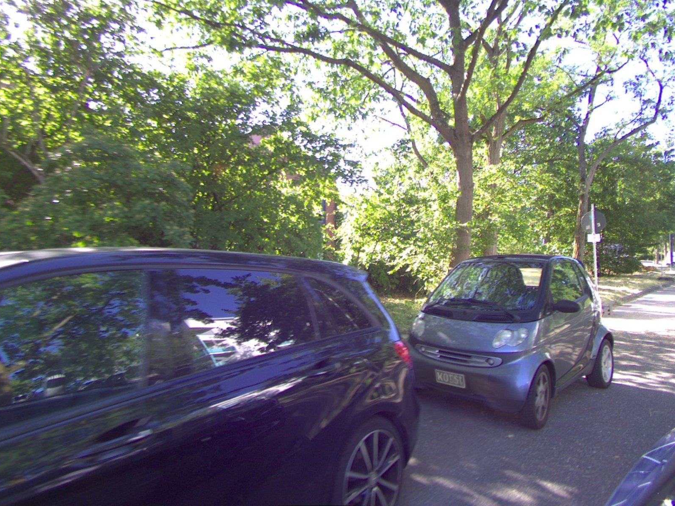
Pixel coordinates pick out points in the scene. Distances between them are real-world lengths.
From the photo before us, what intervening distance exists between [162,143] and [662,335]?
9.58m

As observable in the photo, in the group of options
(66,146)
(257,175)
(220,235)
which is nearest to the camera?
(66,146)

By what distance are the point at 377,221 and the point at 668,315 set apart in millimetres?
7924

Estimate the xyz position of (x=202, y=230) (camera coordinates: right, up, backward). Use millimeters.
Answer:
(-2208, 354, -6754)

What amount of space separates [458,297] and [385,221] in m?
5.30

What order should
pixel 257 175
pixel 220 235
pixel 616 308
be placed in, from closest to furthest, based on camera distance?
pixel 220 235, pixel 257 175, pixel 616 308

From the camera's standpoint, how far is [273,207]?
7526 millimetres

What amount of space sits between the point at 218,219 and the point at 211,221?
0.19 m

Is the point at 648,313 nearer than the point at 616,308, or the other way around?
the point at 648,313

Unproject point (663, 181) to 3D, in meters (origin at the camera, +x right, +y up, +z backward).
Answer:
(20.76, 4.41, -27.59)

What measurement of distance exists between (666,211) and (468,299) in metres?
31.0

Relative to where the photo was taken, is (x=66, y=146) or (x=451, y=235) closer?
(x=66, y=146)

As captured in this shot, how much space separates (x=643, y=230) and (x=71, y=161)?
30.9 metres

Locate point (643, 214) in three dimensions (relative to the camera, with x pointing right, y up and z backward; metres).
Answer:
(17.91, 2.15, -25.34)

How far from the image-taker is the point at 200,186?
7.00 m

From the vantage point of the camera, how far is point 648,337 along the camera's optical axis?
315 inches

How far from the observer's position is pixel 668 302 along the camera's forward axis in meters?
14.3

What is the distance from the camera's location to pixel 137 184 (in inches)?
170

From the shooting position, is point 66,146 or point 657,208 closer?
point 66,146

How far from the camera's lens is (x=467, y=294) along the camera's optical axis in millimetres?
4730

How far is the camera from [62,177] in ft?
12.8

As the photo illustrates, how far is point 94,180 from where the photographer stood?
392 cm

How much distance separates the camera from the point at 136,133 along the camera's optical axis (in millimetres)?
4248
